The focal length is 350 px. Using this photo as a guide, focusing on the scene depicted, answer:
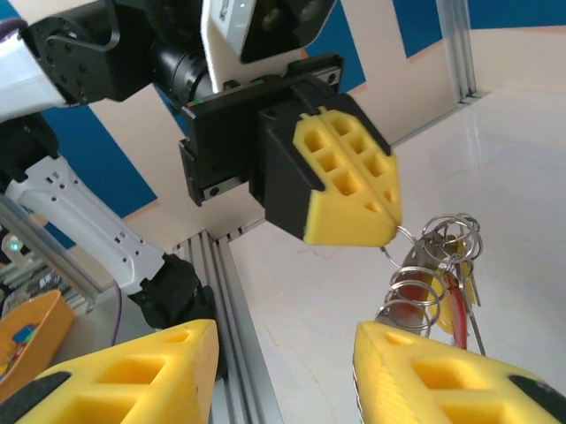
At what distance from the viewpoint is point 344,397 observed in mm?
384

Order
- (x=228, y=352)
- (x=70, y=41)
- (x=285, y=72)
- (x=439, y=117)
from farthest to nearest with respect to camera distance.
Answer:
(x=439, y=117) > (x=228, y=352) > (x=70, y=41) > (x=285, y=72)

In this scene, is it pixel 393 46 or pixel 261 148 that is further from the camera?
pixel 393 46

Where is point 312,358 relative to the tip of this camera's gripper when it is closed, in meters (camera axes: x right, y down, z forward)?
(0.039, 0.152, 0.346)

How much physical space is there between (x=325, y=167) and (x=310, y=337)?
0.365 metres

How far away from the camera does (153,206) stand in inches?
30.21

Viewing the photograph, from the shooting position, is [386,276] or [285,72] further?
[386,276]

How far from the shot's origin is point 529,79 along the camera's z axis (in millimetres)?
698

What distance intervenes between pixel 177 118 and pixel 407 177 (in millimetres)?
464

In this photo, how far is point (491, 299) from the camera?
401 millimetres

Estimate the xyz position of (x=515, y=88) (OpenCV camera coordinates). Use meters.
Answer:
(0.503, -0.265, 0.739)

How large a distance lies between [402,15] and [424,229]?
513mm

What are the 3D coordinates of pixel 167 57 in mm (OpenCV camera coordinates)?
(-72, -98, 219)

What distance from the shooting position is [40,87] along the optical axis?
265 mm

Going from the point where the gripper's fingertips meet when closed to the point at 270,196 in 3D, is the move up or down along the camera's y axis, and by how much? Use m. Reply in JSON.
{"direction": "up", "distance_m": 0.041}

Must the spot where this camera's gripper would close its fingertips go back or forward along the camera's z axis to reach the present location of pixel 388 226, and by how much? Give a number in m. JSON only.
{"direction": "forward", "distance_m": 0.054}

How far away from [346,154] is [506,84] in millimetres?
804

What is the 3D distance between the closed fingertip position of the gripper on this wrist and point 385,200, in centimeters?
8.1

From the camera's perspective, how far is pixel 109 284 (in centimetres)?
81.1

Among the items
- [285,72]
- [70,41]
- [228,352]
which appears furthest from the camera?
[228,352]

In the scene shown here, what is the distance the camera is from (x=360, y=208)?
0.479ft

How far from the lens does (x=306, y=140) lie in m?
0.156

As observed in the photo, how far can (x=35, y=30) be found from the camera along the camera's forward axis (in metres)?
0.227

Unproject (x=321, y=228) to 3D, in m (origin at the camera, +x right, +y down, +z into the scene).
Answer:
(0.018, 0.007, 0.154)

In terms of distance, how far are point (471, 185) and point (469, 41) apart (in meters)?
0.424

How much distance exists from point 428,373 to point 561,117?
0.725m

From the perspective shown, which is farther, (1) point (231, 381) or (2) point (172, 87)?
(1) point (231, 381)
